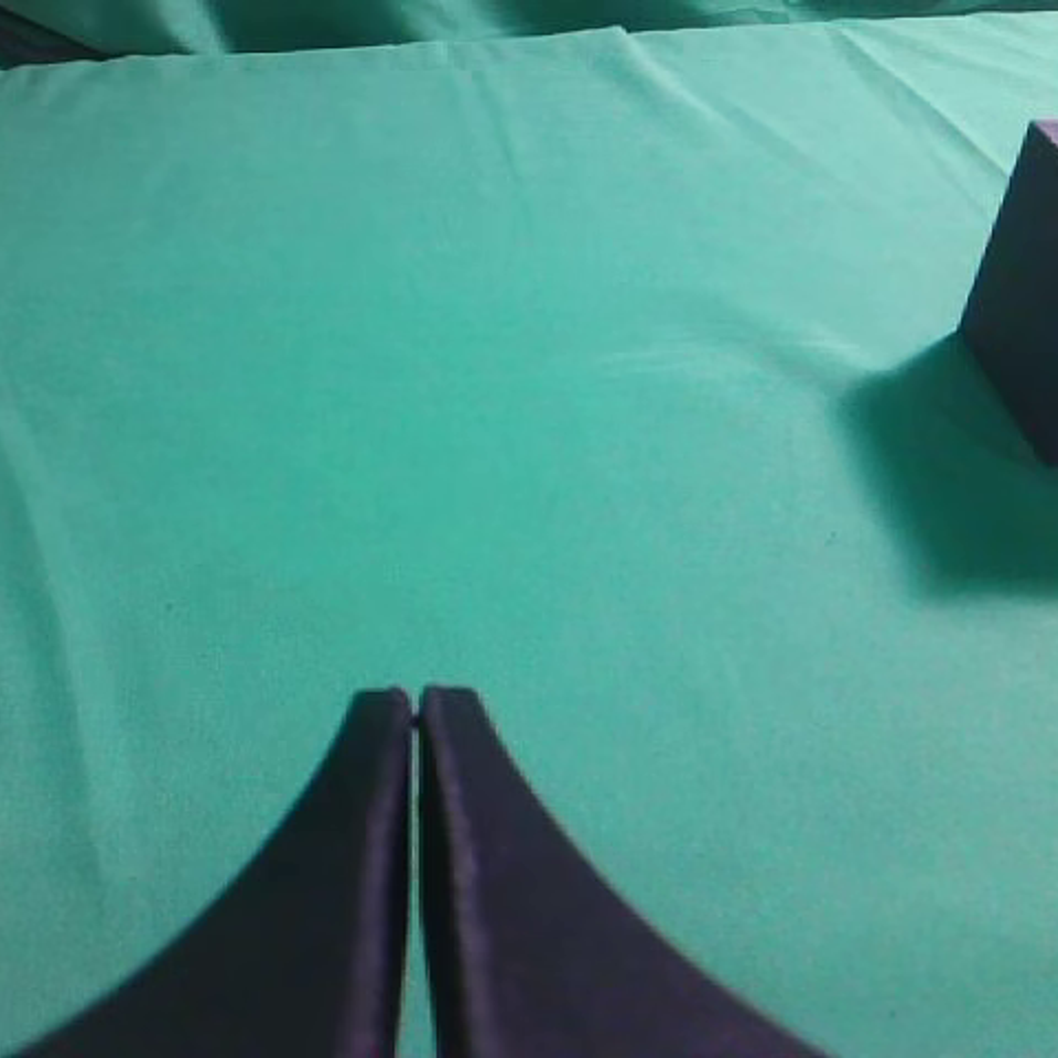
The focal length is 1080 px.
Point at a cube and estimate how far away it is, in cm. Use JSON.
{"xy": [1045, 287], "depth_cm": 33.2}
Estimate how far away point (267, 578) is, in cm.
31.7
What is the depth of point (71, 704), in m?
0.289
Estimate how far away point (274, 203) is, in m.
0.488
